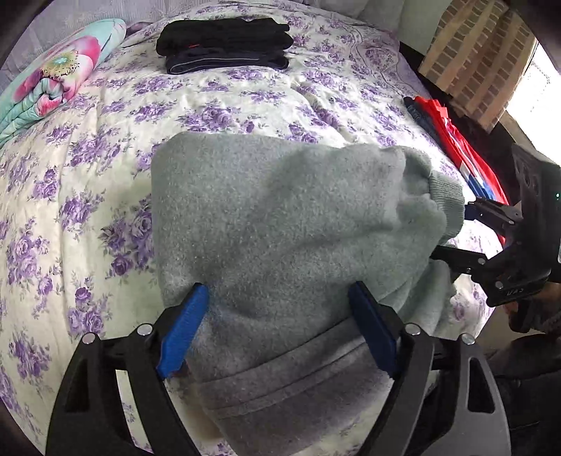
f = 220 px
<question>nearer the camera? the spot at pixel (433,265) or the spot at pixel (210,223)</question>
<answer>spot at pixel (210,223)</answer>
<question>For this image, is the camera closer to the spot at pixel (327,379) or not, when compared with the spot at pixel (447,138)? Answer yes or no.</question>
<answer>Yes</answer>
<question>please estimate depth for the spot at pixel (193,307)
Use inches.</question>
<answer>3.5</answer>
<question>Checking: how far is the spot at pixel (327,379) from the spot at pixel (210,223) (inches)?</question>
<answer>4.1</answer>
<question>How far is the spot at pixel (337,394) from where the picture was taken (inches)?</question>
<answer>3.5</answer>
